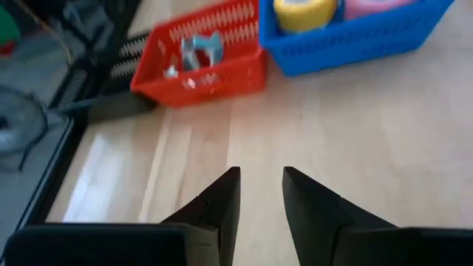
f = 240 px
Project the fingertip-to-red basket near (x=227, y=80) vector onto the approach axis: how long is it? Measure in millimetres. Leave out the unit.
Answer:
155
Project the fingertip-to-black basket near (x=100, y=87) vector onto the approach axis: how long is it? Measure in millimetres. Leave out the unit.
Answer:
293
Project the fingertip-to-yellow roll vector onto the approach axis: how long is it? Measure in millimetres. Leave out the unit.
Answer:
163
For the gripper to line up with the red basket near (x=227, y=80), what vertical move in the gripper's own frame is needed? Measure in millimetres.
Answer:
25 up
What is the two-direction offset between the gripper axis and the yellow roll? Measure in millimetres.
Answer:
54 right, 87 up
left or right for the black basket near (x=100, y=87)
Answer:
left
How far across, left or right, is the red basket near (x=227, y=80) from the jaws? Measure in millimetres.
Answer:
23 left
